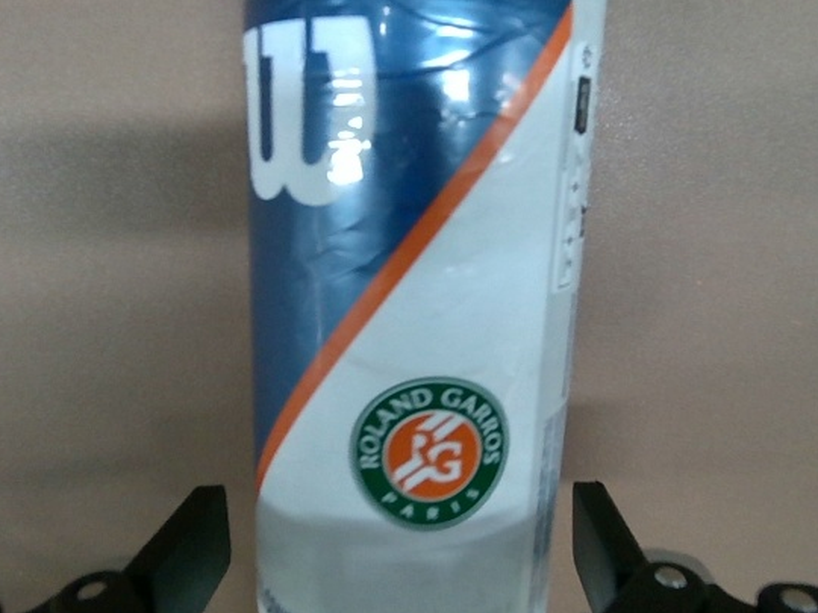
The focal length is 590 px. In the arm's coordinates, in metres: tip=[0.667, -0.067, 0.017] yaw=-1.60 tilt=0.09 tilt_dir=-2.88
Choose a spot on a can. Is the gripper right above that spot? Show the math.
Can: at (424, 50)
Where the gripper would land: (401, 494)
Gap right in the picture ≈ 0.008 m
Gap up in the picture ≈ 0.108 m
Picture right, in the arm's axes = (cos(yaw), sin(yaw)) = (cos(-1.60), sin(-1.60)) = (-0.029, -1.000)
Picture up, in the arm's axes = (-sin(yaw), cos(yaw)) = (1.000, -0.029)
Move = gap right * picture right + gap up * picture up = 0.008 * (-0.029, -1.000) + 0.108 * (1.000, -0.029) = (0.108, -0.011) m
Goal = tip + move = (0.667, -0.067) + (0.108, -0.011) = (0.775, -0.078) m
Length of the move = sqrt(0.108^2 + (-0.011)^2) = 0.109 m
Lined up (within 0.02 m)? 0.109 >= 0.02, so no
